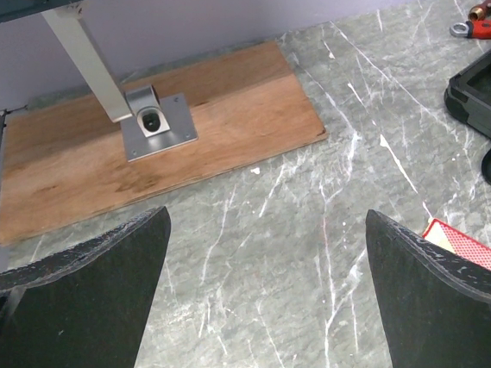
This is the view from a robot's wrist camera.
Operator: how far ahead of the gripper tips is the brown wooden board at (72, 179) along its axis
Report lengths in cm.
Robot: 22.4
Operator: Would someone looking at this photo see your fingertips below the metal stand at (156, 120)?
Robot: yes
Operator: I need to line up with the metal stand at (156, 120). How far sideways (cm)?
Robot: left 16.3
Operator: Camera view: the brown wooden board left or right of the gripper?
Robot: left
